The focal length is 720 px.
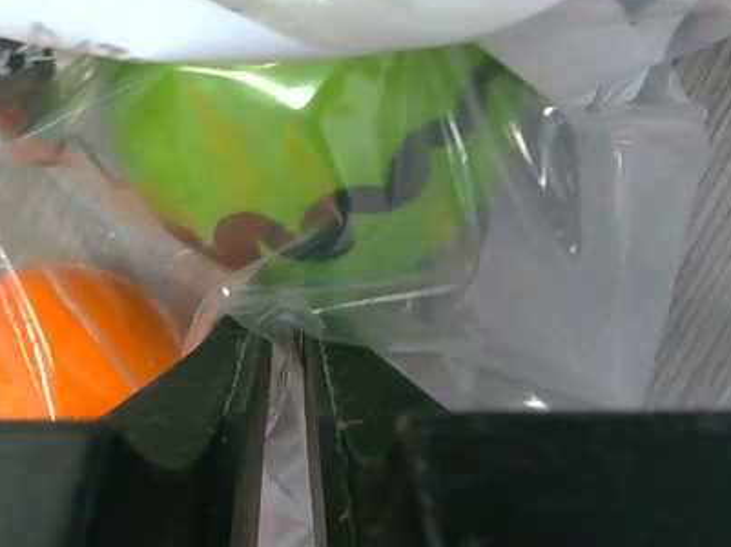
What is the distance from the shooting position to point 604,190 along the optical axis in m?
0.192

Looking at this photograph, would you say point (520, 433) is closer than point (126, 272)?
Yes

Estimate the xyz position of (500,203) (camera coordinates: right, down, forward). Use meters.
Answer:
(0.034, -0.018, 0.188)

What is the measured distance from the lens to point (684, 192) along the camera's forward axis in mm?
194

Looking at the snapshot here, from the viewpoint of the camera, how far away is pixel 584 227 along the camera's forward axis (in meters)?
0.193

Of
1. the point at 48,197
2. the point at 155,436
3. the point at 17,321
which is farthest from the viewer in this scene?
the point at 48,197

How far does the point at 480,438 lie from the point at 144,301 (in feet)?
0.463

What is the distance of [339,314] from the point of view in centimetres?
12.8

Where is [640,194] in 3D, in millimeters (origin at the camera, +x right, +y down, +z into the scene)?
(72, -21, 194)

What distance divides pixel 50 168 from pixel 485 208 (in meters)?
0.114

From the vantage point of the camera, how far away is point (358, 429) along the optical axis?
79 mm

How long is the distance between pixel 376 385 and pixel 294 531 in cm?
12.0

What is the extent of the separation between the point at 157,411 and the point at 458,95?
0.119 meters

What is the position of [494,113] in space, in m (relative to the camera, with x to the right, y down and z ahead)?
(0.032, -0.040, 0.180)

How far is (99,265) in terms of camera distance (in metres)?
0.183

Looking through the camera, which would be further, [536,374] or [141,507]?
[536,374]

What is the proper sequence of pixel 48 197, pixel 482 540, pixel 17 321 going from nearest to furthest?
pixel 482 540 → pixel 17 321 → pixel 48 197

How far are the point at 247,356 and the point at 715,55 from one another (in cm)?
15.2

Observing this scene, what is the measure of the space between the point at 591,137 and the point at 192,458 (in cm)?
15.4

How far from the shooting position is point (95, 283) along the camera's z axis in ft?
0.497

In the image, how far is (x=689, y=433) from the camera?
0.120 feet

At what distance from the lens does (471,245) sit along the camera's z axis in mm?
189

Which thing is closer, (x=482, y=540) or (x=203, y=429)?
(x=482, y=540)
